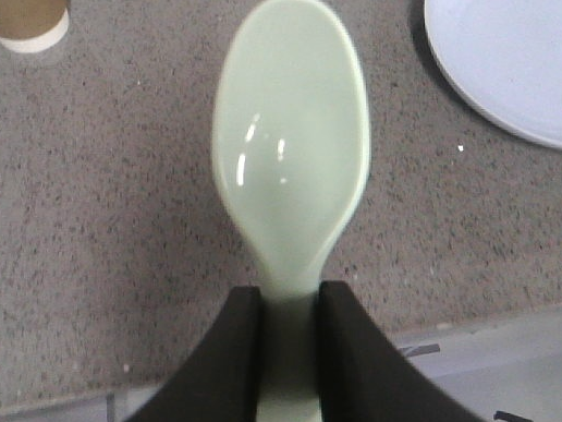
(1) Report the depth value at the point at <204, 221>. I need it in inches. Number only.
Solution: 14.5
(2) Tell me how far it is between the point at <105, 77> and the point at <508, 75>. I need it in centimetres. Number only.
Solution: 31.5
